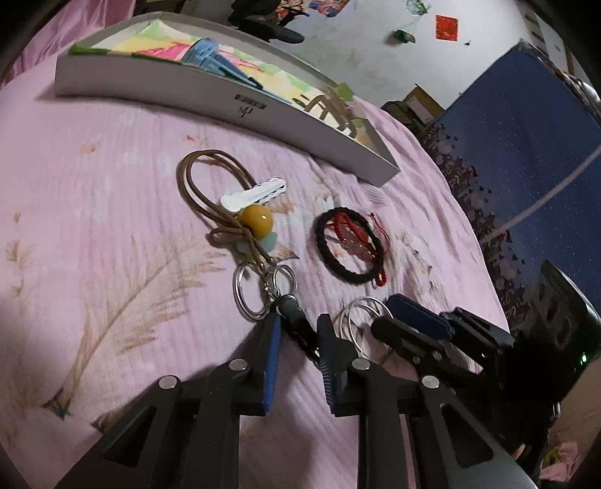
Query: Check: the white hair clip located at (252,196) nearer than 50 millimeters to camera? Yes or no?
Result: No.
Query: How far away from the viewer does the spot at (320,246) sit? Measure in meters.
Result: About 0.141 meters.
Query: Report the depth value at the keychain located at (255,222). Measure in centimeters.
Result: About 10.4 centimeters.
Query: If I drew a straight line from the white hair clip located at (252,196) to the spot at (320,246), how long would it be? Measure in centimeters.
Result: About 5.1 centimeters.
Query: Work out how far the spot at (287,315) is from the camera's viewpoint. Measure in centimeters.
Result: About 10.3 centimeters.
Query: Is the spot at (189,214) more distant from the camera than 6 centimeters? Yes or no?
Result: Yes.
